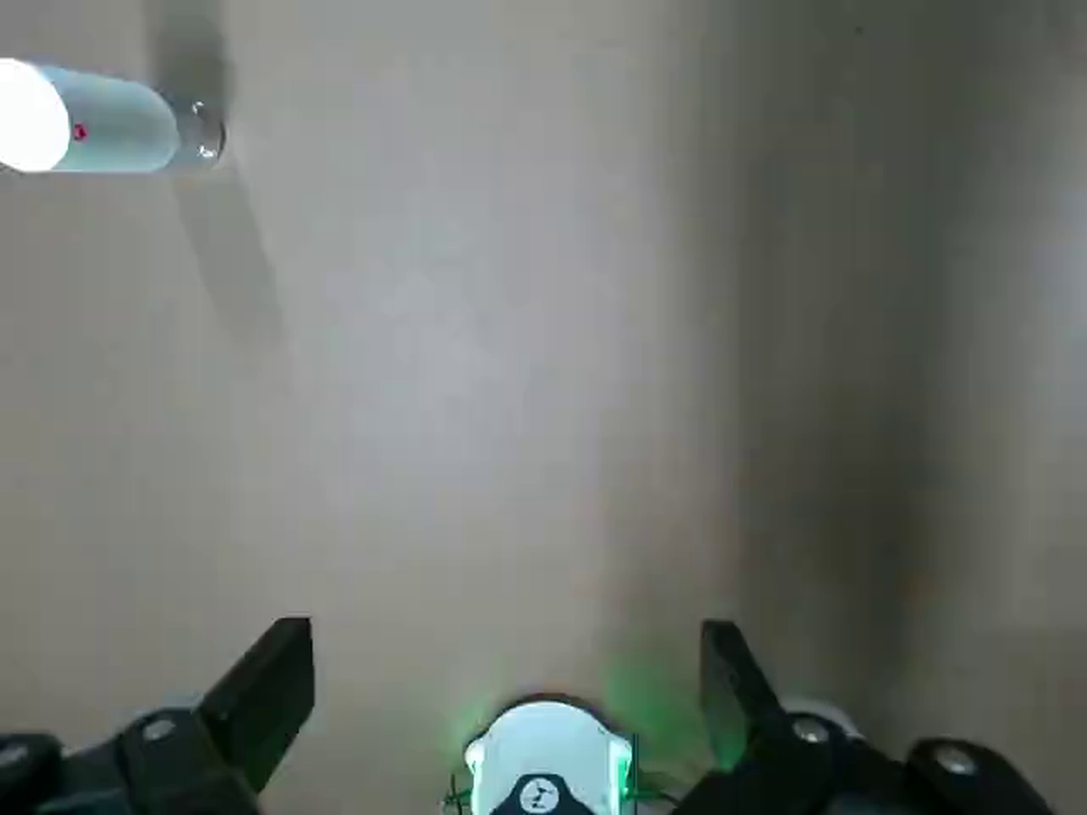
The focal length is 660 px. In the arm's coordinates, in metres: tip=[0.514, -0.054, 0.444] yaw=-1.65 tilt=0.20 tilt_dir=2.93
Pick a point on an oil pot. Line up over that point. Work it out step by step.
Oil pot: pixel (94, 128)
Where the gripper would land: (559, 309)
Offset right in the picture: about -0.276 m
Offset up in the picture: about 0.138 m
Picture right, in the arm's axes = (cos(yaw), sin(yaw)) = (cos(-1.65), sin(-1.65)) = (-0.079, -0.997)
Picture up, in the arm's axes = (-sin(yaw), cos(yaw)) = (0.997, -0.079)
Move = offset right * picture right + offset up * picture up = -0.276 * (-0.079, -0.997) + 0.138 * (0.997, -0.079) = (0.159, 0.264) m
Goal = tip + move = (0.514, -0.054) + (0.159, 0.264) = (0.673, 0.210) m
Distance to move = sqrt(0.159^2 + 0.264^2) = 0.308 m
Lined up before moving (within 0.02 m)? 0.308 >= 0.02, so no
